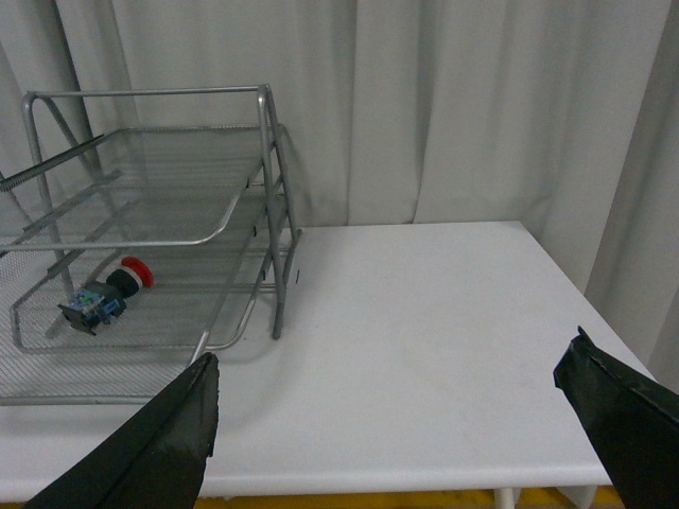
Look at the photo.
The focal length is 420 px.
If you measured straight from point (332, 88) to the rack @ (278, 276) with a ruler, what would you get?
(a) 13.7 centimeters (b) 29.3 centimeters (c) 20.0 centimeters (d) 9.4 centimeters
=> (b) 29.3 centimeters
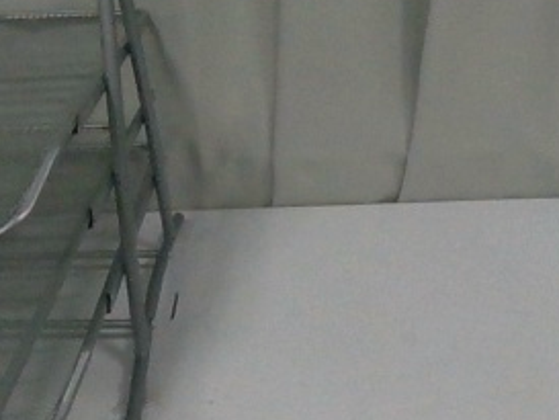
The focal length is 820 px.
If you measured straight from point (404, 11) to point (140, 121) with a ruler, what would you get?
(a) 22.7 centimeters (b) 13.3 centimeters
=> (a) 22.7 centimeters
